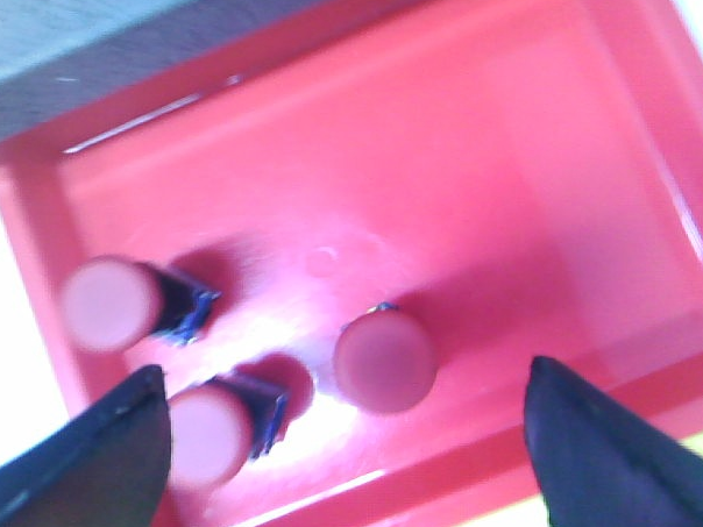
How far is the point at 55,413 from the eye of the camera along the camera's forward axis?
11.90 inches

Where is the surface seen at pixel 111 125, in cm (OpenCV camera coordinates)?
(-11.9, -6.9, 28.3)

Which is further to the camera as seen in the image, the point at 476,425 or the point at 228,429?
the point at 476,425

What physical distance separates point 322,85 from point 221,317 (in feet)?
0.436

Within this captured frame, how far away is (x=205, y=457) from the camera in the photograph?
21.6cm

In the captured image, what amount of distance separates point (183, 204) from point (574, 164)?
20.3 cm

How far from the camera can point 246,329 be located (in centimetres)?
29.6

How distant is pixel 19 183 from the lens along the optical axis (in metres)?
0.281

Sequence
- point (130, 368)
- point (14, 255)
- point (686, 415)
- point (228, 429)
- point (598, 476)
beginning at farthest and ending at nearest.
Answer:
point (130, 368)
point (14, 255)
point (686, 415)
point (228, 429)
point (598, 476)

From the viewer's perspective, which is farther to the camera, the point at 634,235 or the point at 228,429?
the point at 634,235

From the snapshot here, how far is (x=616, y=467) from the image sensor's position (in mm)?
82

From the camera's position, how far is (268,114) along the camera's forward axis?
305 millimetres

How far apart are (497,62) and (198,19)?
0.155m

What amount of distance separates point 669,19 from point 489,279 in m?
0.142

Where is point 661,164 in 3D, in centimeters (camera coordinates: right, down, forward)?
(15.2, -4.9, 28.4)

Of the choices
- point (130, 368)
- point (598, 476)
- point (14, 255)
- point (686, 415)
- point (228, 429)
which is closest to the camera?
point (598, 476)

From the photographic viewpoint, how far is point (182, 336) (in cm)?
27.8

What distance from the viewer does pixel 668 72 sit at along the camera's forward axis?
26.3 cm

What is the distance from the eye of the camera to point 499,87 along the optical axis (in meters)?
0.295

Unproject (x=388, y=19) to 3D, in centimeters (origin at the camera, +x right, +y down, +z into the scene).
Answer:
(1.8, -12.3, 28.6)

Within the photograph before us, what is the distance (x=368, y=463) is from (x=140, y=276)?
0.145 m

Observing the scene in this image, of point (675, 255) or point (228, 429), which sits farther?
point (675, 255)

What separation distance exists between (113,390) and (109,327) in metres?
0.133
